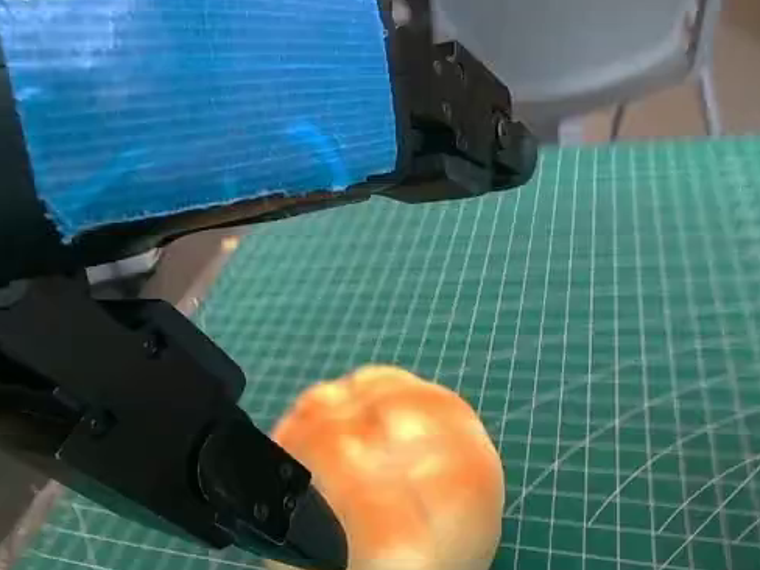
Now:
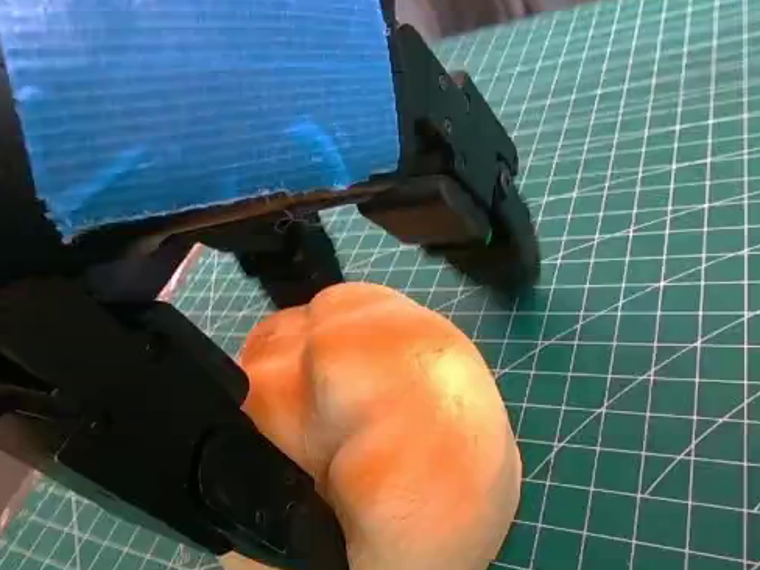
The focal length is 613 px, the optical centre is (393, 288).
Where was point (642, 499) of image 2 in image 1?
[587, 526]
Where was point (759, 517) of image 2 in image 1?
[661, 537]
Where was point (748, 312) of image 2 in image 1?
[647, 402]
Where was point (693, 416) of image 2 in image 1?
[617, 471]
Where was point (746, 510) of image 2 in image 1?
[653, 532]
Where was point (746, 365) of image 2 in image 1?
[648, 438]
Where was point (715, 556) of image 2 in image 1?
[636, 563]
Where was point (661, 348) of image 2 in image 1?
[592, 424]
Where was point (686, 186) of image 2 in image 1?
[602, 309]
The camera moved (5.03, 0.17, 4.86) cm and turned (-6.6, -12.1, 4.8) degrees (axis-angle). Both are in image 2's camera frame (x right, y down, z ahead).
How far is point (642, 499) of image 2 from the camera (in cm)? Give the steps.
Match in image 1: (587, 526)
Lens distortion: small
Without the rotation = (587, 526) rotated by (6.6, 12.1, -4.8) degrees = (750, 443)
Disparity in x = 750 - 642 = 108 px
Pixels from centre = 750 - 393 = 357 px
Depth = (focal length × move right - pixels from centre × move ahead) / disparity = (613 × 5.03 - 357 × 4.86) / 108 = (3083.39 - 1735.02) / 108 = 1348.37 / 108 = 12.5 cm
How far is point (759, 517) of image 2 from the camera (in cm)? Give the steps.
Match in image 1: (661, 537)
Lens distortion: small
Without the rotation = (661, 537) rotated by (6.6, 12.1, -4.8) degrees = (838, 453)
Disparity in x = 838 - 759 = 79 px
Pixels from centre = 838 - 393 = 445 px
Depth = (focal length × move right - pixels from centre × move ahead) / disparity = (613 × 5.03 - 445 × 4.86) / 79 = (3083.39 - 2162.7) / 79 = 920.69 / 79 = 11.7 cm
